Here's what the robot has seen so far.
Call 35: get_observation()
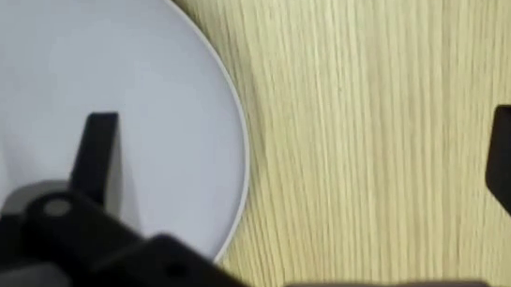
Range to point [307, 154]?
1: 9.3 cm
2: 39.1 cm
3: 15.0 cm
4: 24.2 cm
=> 2: 39.1 cm
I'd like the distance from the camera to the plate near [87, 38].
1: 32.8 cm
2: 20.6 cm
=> 1: 32.8 cm
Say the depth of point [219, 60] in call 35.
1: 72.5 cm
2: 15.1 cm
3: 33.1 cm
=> 3: 33.1 cm
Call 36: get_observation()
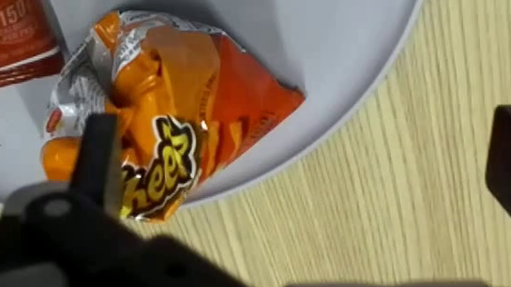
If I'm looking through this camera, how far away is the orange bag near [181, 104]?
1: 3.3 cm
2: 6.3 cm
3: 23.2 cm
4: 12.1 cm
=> 3: 23.2 cm
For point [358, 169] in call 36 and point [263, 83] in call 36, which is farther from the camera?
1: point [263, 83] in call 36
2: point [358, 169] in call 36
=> 2: point [358, 169] in call 36
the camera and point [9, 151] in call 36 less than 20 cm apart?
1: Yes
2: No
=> 2: No
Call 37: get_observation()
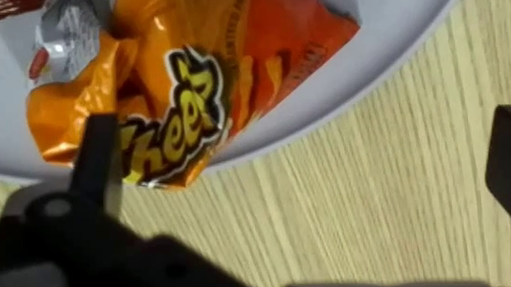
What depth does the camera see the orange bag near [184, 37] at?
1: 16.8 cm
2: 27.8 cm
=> 1: 16.8 cm
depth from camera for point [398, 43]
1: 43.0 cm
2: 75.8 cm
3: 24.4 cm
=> 3: 24.4 cm
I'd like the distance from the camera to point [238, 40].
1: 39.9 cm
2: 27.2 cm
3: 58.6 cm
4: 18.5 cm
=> 4: 18.5 cm
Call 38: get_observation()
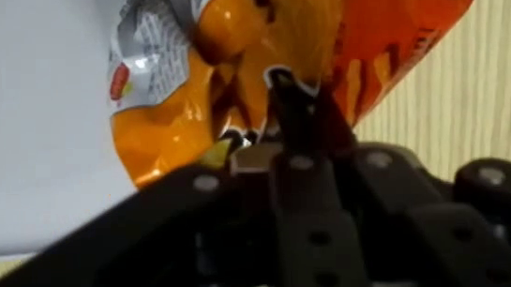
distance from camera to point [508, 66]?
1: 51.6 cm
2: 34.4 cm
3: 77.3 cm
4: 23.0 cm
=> 2: 34.4 cm
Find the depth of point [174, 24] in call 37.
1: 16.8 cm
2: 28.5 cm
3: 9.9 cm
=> 1: 16.8 cm
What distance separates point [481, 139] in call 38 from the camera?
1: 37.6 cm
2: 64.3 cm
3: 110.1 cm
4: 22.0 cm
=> 1: 37.6 cm
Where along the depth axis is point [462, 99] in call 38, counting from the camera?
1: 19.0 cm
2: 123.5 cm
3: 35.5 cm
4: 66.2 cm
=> 3: 35.5 cm
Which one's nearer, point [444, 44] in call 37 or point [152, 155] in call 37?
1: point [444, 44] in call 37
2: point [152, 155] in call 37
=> 2: point [152, 155] in call 37
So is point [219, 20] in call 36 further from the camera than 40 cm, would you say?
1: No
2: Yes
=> 1: No
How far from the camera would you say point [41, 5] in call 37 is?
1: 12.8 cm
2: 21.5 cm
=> 2: 21.5 cm
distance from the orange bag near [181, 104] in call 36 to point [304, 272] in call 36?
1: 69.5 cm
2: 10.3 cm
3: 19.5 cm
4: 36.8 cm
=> 3: 19.5 cm
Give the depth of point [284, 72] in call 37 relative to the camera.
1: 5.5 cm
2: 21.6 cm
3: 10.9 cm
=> 2: 21.6 cm
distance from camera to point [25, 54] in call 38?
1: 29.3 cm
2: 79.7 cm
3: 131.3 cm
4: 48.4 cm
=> 1: 29.3 cm
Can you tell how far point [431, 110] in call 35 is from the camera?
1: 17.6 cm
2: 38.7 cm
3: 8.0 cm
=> 2: 38.7 cm
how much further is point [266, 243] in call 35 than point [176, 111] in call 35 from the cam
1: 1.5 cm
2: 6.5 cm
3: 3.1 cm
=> 2: 6.5 cm
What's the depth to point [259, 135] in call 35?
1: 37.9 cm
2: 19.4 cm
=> 1: 37.9 cm
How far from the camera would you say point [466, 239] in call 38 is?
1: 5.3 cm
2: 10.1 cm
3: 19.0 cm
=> 2: 10.1 cm
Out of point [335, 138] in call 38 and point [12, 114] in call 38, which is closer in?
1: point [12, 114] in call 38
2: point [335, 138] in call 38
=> 2: point [335, 138] in call 38
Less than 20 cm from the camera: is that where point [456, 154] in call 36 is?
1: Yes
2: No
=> 2: No
